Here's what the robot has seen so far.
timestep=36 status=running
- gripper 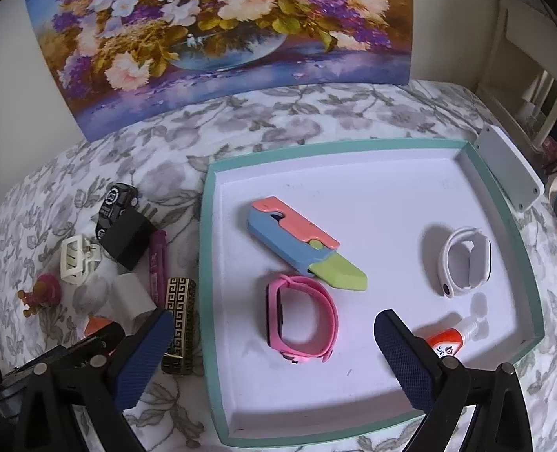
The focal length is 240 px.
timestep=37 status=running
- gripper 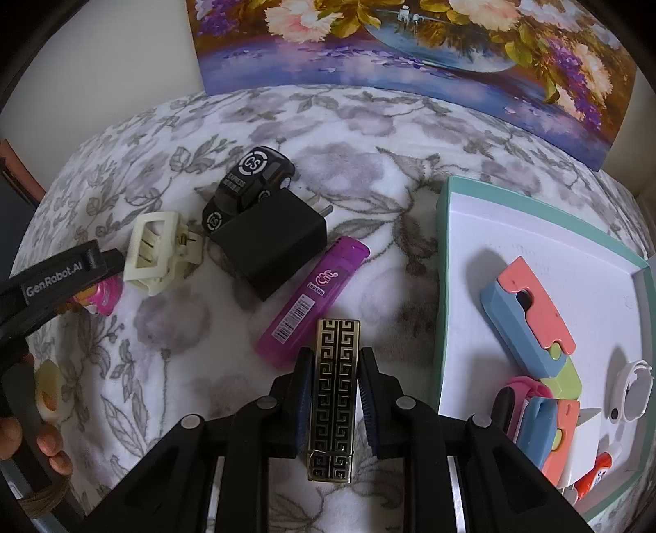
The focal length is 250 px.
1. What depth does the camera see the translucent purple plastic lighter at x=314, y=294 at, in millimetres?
128 mm
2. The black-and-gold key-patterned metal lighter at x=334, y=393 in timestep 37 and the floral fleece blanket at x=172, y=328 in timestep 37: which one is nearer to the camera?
The black-and-gold key-patterned metal lighter
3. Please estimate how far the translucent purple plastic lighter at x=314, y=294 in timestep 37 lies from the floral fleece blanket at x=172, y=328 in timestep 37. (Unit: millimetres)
96 mm
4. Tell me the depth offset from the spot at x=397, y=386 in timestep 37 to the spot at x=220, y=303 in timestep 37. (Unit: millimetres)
54 mm
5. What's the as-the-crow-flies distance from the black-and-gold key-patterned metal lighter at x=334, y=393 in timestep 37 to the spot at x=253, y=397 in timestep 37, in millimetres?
47 mm
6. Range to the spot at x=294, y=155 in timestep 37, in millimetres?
179 mm
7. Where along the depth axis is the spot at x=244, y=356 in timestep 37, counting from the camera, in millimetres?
129 mm
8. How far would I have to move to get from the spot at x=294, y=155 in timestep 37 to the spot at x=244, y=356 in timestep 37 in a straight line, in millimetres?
154 mm
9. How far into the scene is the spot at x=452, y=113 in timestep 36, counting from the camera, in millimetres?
280 mm
